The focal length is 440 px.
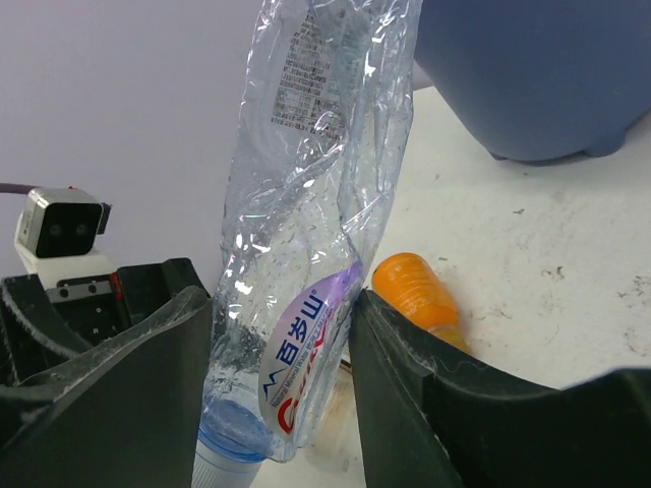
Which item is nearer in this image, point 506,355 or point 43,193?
point 43,193

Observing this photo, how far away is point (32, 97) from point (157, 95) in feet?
0.610

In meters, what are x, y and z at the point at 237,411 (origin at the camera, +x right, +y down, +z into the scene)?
(-0.025, 0.048, 0.124)

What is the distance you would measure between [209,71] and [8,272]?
0.462 m

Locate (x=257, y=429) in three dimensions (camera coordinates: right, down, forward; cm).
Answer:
(-1.9, 5.3, 12.5)

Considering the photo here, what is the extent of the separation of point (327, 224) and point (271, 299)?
28 mm

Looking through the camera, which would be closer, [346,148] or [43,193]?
[346,148]

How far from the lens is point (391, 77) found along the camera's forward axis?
5.50 inches

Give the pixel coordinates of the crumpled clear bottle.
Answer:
(319, 151)

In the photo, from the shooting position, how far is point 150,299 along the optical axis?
1.002ft

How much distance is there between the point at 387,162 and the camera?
0.141 m

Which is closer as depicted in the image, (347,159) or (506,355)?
(347,159)

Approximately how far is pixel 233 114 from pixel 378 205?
0.719m

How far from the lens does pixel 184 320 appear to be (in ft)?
0.323

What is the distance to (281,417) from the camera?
0.410 feet

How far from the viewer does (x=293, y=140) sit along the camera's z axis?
5.36 inches

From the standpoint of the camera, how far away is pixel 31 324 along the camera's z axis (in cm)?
21.5

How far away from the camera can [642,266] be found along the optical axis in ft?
1.190
